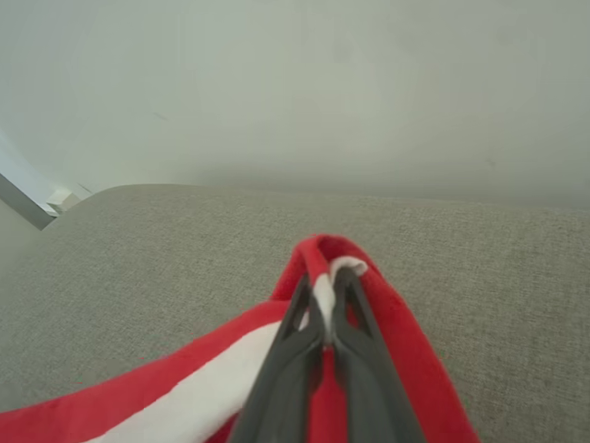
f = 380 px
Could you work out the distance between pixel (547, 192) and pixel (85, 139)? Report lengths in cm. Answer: About 52 cm.
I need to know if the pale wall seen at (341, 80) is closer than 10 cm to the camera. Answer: No.
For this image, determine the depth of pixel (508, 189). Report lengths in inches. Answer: About 11 in.
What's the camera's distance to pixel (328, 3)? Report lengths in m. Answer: About 0.26 m.
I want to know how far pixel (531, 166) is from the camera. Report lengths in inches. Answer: About 10 in.
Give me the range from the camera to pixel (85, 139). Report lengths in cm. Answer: About 51 cm.
